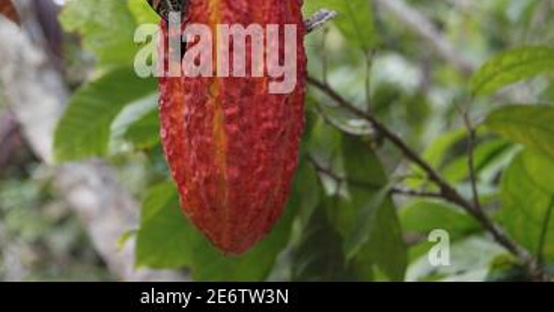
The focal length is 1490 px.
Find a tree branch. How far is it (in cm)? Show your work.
Pixel: (440, 183)
Edges: (307, 77), (545, 276)
Size in pixels = √((545 - 307)² + (276 - 77)²) = 310 px
True size ≈ 22.2 cm
Distance = focal length · true size / size in pixels = 1490 · 22.2 / 310 = 106.7 cm
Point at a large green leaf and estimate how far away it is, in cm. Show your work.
Pixel: (372, 211)
Edges: (351, 136), (392, 279)
Size in pixels = √((392 - 351)² + (279 - 136)²) = 149 px
True size ≈ 10.7 cm
Distance = focal length · true size / size in pixels = 1490 · 10.7 / 149 = 107.0 cm
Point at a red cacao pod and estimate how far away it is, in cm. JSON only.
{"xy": [235, 110], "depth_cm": 80.0}
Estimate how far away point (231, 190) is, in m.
0.799
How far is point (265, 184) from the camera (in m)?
0.807
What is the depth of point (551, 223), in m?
1.064
